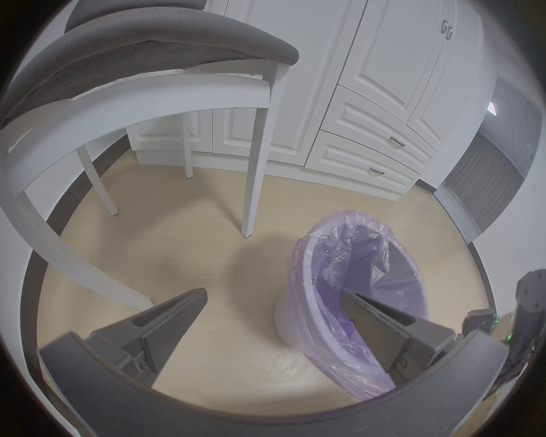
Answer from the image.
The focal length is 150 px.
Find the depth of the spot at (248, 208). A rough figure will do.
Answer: 0.35 metres
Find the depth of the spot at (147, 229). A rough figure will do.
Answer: 0.38 metres
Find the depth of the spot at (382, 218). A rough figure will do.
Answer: 0.69 metres
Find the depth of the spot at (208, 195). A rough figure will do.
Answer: 0.52 metres
